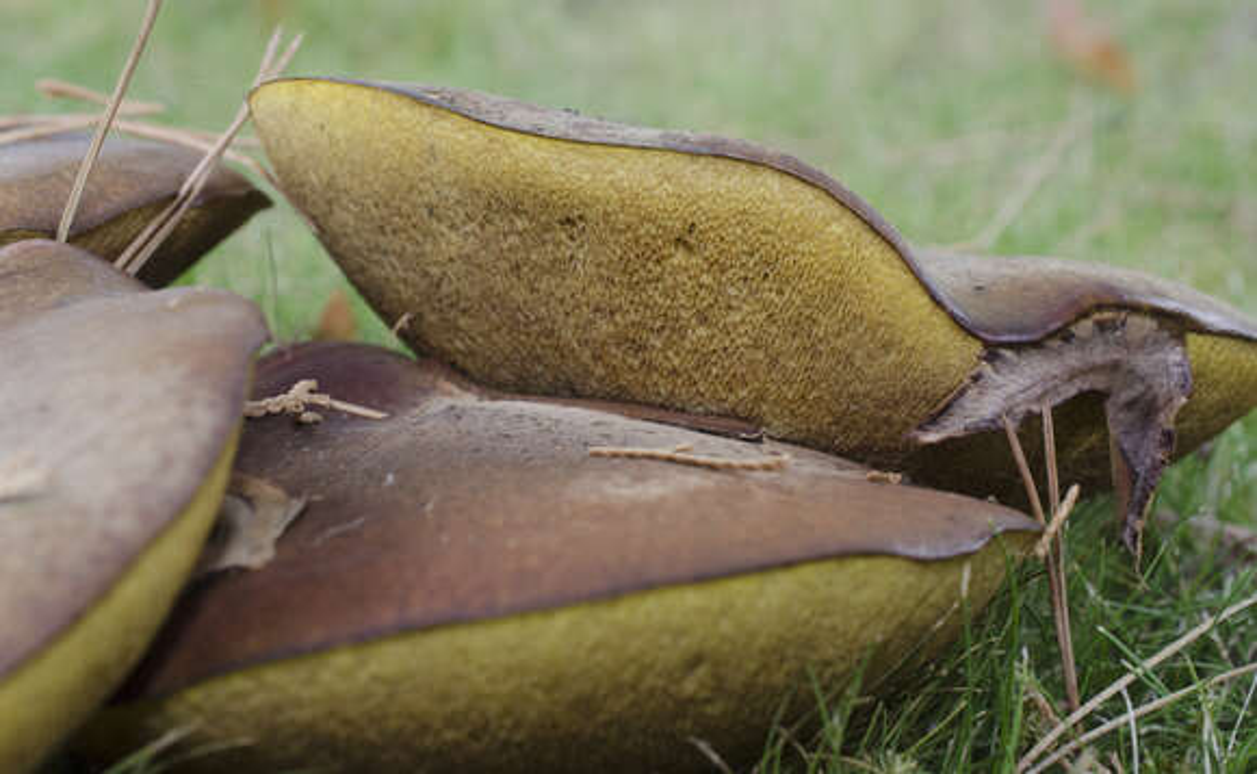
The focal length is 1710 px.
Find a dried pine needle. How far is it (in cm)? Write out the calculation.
Pixel: (690, 458)
Edge pixels: (590, 452), (785, 465)
Apparent span = √((785 - 590)² + (465 - 452)²) = 195 px
Real span ≈ 2.2 cm
Distance from the camera = focal length · real span / apparent span = 1710 · 2.2 / 195 = 19.3 cm
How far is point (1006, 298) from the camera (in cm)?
21.1
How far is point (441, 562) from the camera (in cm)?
17.0
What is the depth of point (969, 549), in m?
0.18
